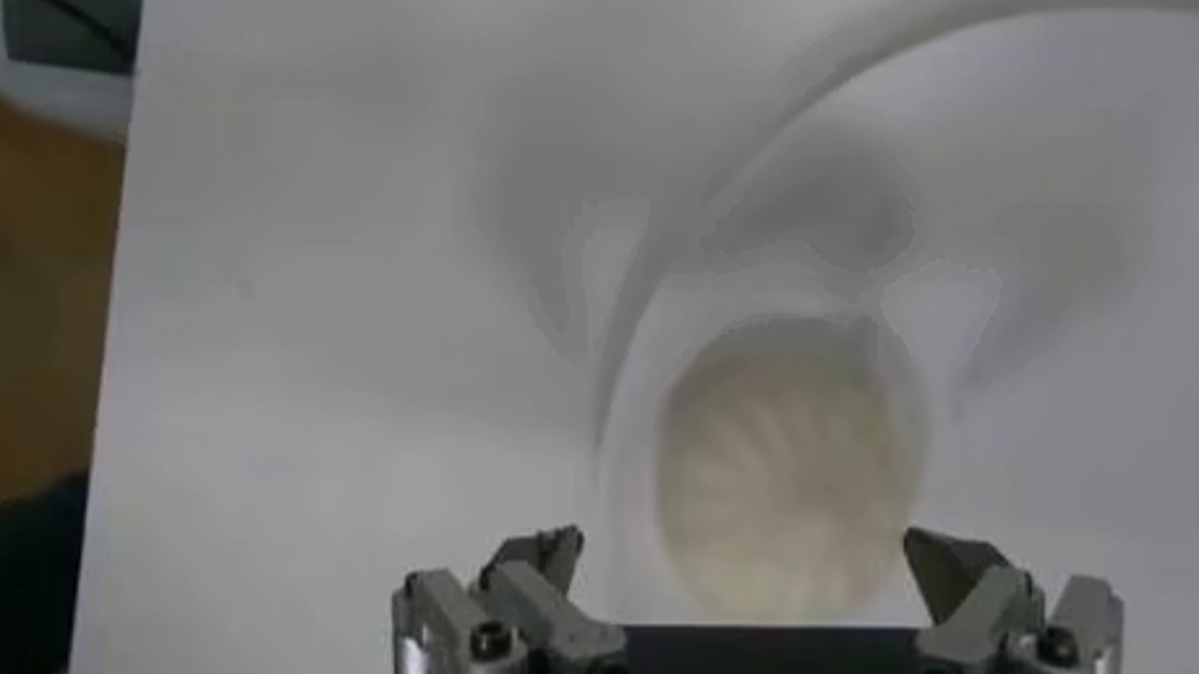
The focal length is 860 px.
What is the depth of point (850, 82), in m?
0.264
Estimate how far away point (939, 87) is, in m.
0.267
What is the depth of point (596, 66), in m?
0.288
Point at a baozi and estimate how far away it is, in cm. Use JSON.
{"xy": [795, 466], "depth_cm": 28.8}
